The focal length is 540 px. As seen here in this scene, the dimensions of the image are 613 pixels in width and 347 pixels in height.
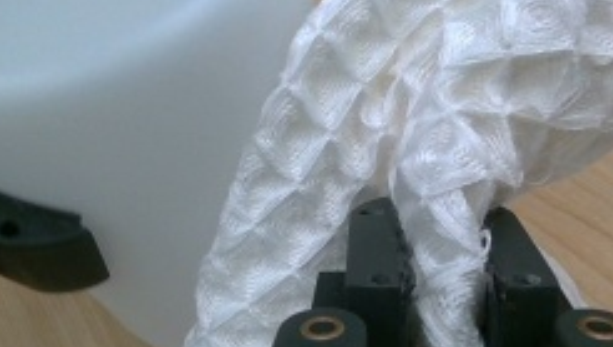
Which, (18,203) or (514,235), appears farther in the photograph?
(18,203)

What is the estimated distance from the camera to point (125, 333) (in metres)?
0.201

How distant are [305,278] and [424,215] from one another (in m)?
0.027

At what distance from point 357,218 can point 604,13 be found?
0.051 metres

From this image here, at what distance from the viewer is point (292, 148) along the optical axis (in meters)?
0.097

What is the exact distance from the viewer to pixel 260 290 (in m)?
0.099

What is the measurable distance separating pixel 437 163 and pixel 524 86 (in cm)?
1.9

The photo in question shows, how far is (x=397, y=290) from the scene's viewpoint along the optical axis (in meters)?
0.073

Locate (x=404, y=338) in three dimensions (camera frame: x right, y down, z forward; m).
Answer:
(0.014, 0.024, 0.077)

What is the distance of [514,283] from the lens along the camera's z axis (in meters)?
0.071

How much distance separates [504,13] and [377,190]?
1.43 inches

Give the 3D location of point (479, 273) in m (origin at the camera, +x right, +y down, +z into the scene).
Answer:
(0.026, 0.015, 0.079)

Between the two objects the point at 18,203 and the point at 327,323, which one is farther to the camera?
the point at 18,203

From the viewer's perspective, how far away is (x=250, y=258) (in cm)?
10.0

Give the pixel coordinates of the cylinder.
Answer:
(85, 78)

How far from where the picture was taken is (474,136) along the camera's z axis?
0.083 metres

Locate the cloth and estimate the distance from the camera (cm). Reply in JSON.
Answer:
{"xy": [482, 78], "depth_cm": 8.4}

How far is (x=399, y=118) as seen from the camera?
0.094 m
